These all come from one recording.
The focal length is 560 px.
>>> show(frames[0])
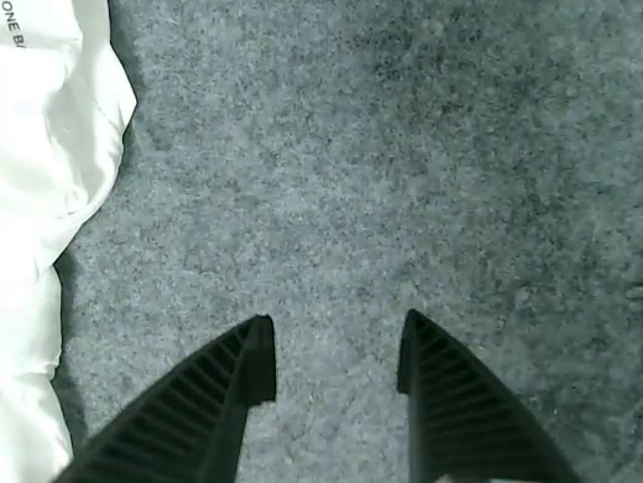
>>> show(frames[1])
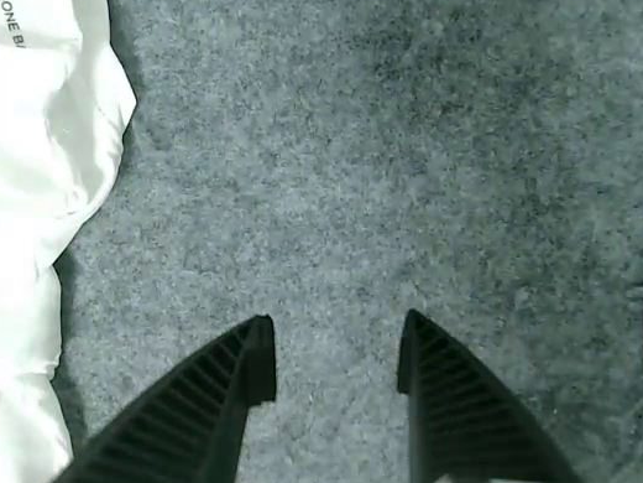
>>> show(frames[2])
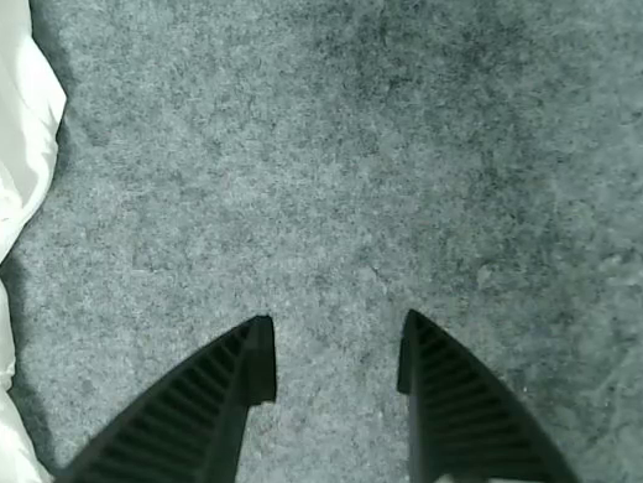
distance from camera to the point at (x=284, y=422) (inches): 9.2
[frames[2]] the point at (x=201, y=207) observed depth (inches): 8.5
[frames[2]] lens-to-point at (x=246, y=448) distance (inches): 9.3
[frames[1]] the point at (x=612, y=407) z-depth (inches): 9.3
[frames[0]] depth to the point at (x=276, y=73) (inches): 8.6
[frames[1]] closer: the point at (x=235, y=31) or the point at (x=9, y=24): point at (x=9, y=24)
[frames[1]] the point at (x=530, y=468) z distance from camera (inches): 3.1
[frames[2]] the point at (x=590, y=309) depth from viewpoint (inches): 8.8
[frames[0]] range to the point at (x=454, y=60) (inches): 8.5
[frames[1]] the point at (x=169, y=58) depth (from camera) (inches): 8.5
